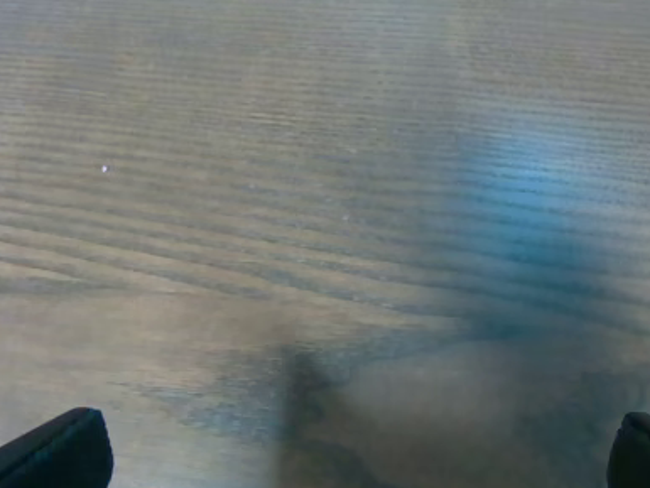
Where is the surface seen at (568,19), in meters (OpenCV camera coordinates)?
(0.108, -0.100, 0.236)

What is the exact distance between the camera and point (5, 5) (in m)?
0.282

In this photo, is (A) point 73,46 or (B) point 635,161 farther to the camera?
(A) point 73,46

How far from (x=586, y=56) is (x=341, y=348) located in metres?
0.161

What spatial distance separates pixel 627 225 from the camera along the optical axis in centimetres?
19.1

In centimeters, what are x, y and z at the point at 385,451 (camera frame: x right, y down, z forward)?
(1.9, 6.4, 16.8)

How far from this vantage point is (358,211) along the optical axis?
8.11 inches

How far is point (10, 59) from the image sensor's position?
0.866 feet

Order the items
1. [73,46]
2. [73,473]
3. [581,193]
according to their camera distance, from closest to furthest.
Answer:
[73,473], [581,193], [73,46]

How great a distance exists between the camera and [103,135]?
0.776 feet

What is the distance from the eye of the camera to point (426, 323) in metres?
0.184

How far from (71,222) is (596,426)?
7.94 inches

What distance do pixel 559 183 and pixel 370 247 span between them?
0.075 meters

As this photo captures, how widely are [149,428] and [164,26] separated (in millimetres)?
183

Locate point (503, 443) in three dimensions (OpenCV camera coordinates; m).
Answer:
(0.055, 0.061, 0.165)

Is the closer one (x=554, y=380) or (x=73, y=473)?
(x=73, y=473)

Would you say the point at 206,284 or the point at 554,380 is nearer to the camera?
the point at 554,380

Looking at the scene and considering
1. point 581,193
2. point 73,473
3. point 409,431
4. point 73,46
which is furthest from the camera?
point 73,46

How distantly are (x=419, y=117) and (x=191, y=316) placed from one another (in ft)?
0.387

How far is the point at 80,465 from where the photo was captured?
89 mm

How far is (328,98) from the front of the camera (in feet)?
0.760

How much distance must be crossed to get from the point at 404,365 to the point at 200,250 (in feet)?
0.282

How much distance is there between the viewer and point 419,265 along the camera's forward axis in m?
0.194
